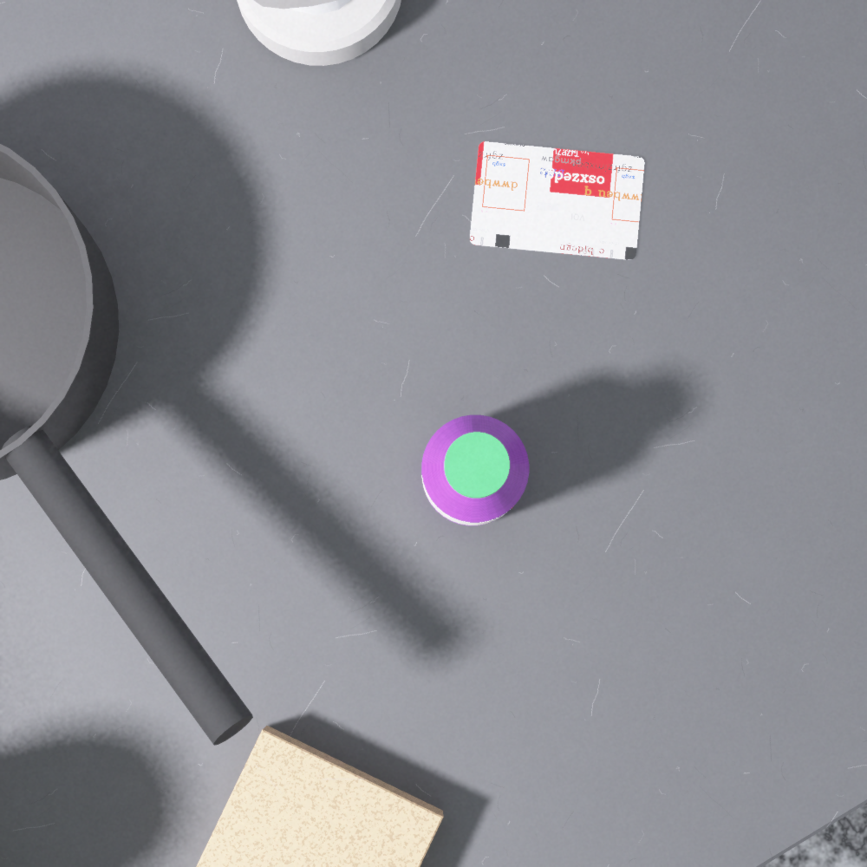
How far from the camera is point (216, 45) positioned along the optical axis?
1048mm

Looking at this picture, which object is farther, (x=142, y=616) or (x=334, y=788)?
(x=334, y=788)

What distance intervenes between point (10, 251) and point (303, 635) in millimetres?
248

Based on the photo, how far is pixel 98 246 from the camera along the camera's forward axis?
104.0cm

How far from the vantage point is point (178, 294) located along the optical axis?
1.04 m

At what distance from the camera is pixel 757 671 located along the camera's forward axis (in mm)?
1025

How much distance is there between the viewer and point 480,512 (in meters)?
0.95

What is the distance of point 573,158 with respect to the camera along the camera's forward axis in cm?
104.3

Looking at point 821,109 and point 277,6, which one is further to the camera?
point 821,109

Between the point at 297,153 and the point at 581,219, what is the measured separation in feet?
0.49

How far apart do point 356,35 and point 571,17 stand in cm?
11.7

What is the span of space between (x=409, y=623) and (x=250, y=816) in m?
0.12

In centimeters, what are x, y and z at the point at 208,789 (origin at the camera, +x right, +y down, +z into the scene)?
(-11.4, 18.0, 102.1)

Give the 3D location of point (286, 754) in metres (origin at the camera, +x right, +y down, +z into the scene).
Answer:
(-0.072, 0.158, 0.994)

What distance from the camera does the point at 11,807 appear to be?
1020mm

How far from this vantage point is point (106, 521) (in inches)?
36.69

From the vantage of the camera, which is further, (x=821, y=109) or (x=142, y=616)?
(x=821, y=109)
